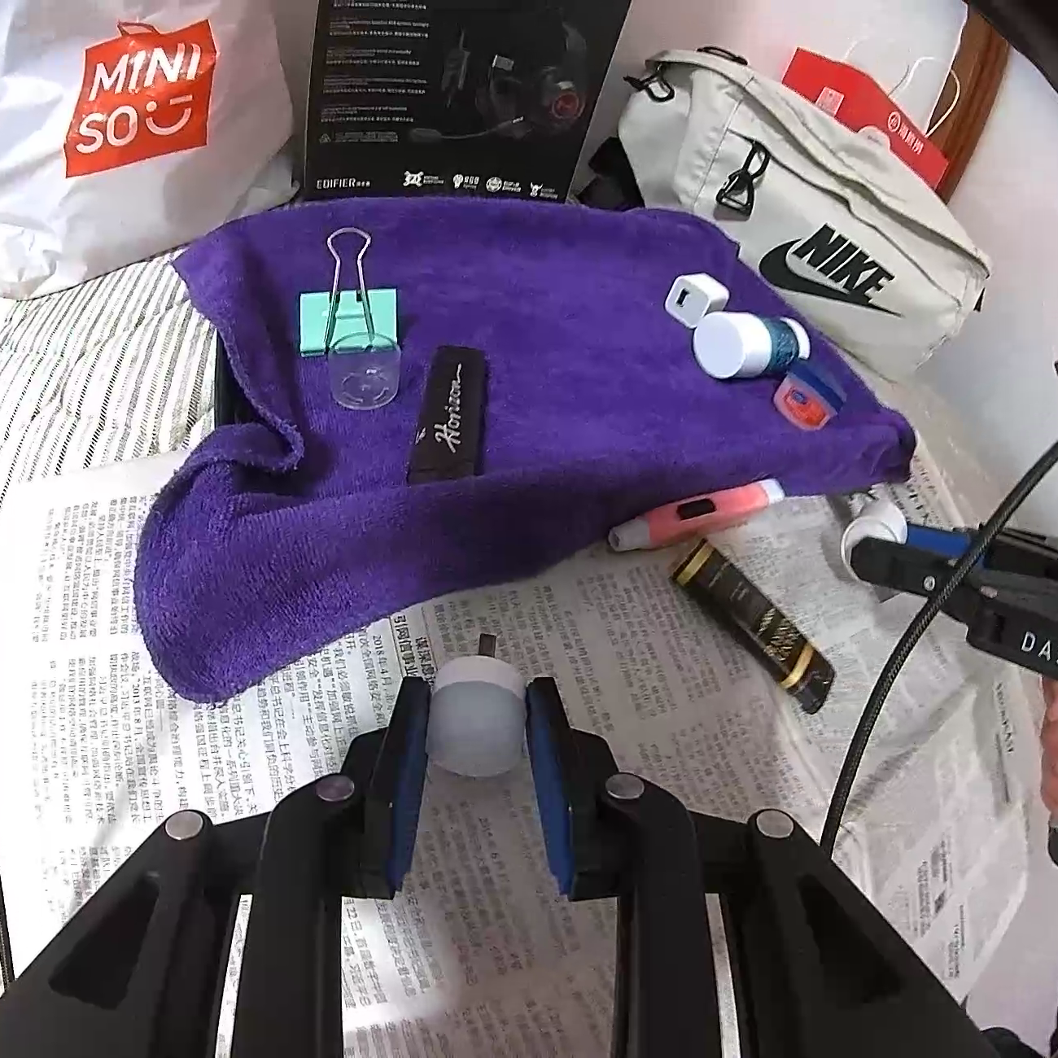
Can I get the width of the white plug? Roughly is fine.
2 centimetres
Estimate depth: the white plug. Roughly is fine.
11 centimetres
